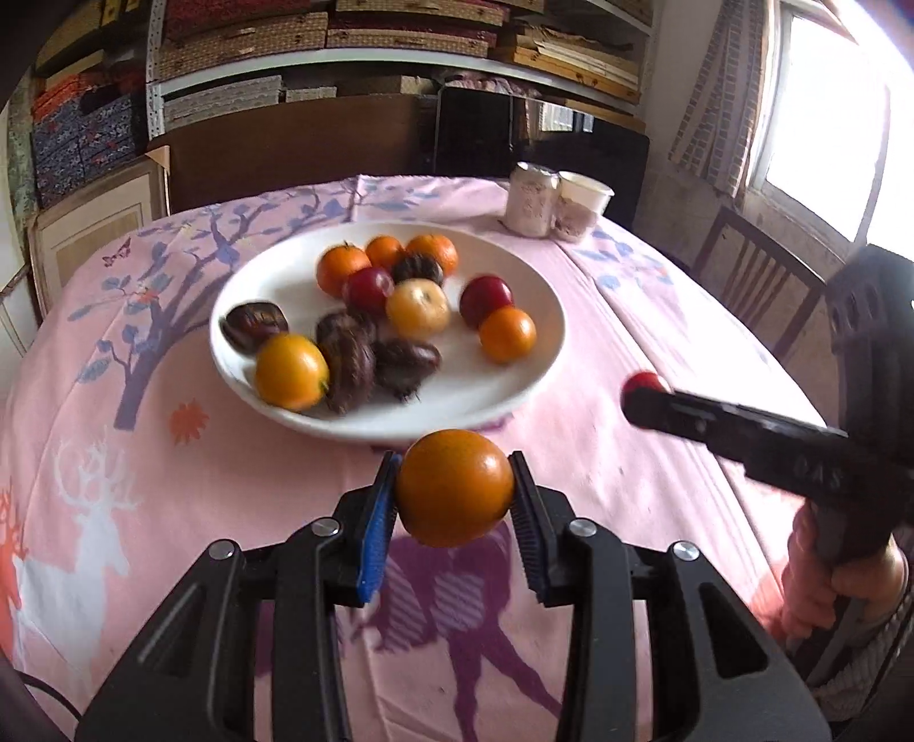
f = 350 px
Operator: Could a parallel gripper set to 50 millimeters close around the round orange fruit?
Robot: yes
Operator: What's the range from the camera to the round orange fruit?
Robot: around 94 millimeters
